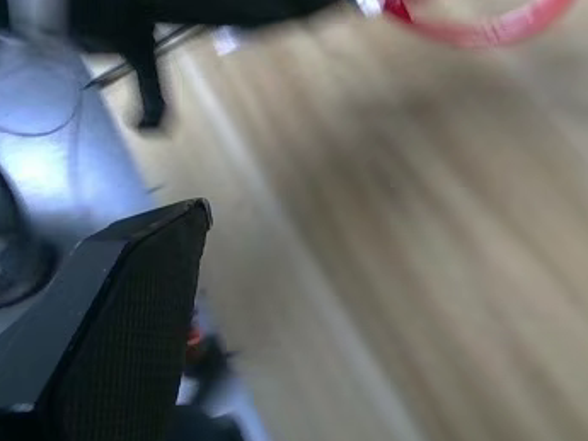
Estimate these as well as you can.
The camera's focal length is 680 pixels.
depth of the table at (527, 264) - 28.7 centimetres
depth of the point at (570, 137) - 30.4 centimetres
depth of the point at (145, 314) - 8.4 centimetres
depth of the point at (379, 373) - 28.7 centimetres
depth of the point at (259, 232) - 32.5 centimetres
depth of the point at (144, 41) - 24.0 centimetres
